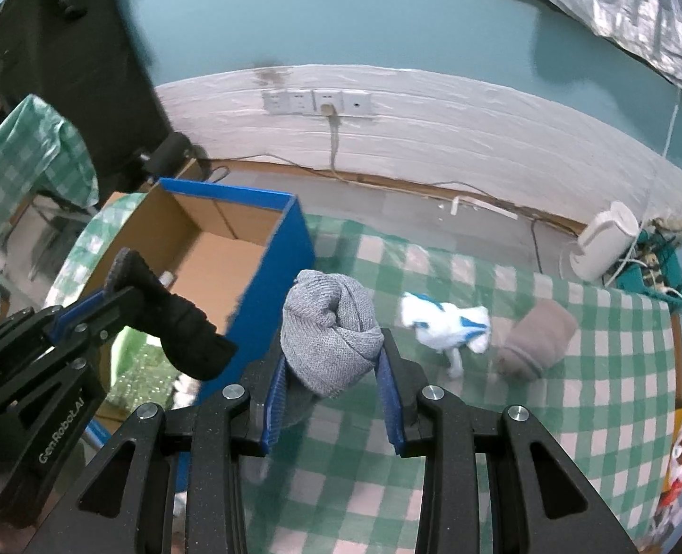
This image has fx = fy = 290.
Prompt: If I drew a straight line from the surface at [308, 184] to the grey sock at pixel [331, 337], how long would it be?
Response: 37.5 in

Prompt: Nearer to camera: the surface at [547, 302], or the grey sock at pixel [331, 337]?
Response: the grey sock at pixel [331, 337]

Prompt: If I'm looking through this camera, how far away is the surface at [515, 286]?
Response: 12.5 in

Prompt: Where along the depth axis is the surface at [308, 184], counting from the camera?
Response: 38.5 in

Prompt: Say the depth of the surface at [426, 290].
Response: 13.1 in

